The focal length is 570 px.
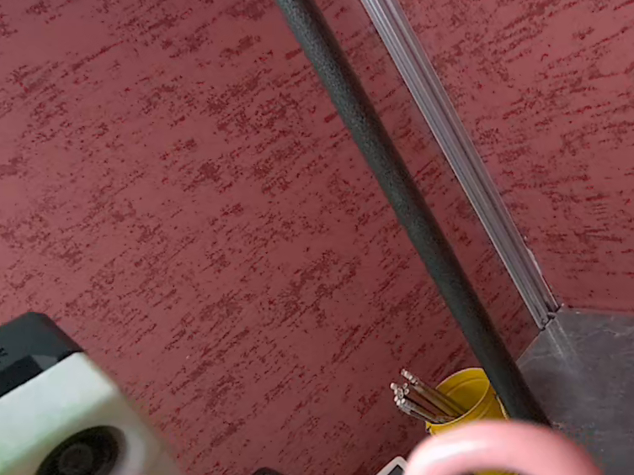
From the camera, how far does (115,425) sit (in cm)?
14.0

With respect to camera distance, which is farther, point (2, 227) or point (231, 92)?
point (231, 92)

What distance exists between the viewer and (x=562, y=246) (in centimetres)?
83.1

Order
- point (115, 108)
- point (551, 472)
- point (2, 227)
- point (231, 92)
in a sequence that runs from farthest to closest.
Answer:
point (231, 92)
point (115, 108)
point (2, 227)
point (551, 472)

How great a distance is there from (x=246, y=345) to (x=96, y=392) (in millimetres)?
627

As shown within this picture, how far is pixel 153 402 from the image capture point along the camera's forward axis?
0.712 m

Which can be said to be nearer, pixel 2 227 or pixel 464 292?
pixel 464 292

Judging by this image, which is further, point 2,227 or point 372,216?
point 372,216

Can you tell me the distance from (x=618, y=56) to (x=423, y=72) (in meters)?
0.310

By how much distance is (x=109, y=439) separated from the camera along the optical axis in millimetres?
143

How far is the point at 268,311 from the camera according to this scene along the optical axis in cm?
77.0

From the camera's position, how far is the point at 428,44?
82.3 centimetres

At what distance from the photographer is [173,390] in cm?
72.2

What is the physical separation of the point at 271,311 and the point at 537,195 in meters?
0.416

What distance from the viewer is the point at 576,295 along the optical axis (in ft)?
2.850

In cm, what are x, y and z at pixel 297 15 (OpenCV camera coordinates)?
(-0.5, -9.1, 27.3)

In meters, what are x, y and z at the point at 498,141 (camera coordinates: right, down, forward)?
(0.268, -0.130, 0.817)

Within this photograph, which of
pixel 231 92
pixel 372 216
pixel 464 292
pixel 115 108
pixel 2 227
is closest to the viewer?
pixel 464 292

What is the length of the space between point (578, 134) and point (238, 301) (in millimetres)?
476

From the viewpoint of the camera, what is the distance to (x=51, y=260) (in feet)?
2.244

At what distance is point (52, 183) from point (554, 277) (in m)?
0.707

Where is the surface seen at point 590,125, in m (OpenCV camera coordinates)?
(0.335, -0.128, 0.662)

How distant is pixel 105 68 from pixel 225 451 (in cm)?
44.1
